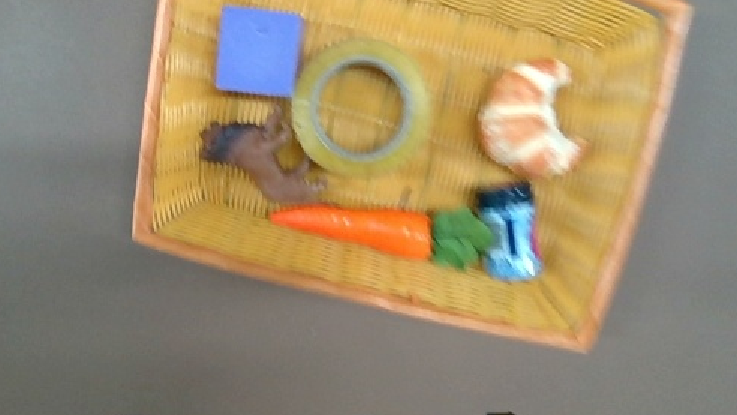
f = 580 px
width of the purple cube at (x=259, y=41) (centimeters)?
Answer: 6.1 centimeters.
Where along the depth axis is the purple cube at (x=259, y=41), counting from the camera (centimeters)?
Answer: 43.3 centimeters.
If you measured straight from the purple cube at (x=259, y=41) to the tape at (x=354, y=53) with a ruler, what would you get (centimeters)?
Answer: 7.9 centimeters.
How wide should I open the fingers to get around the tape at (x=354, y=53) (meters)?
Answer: 0.112 meters.
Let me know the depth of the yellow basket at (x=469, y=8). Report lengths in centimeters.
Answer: 47.6 centimeters.
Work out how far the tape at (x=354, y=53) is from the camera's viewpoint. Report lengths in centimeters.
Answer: 46.8 centimeters.
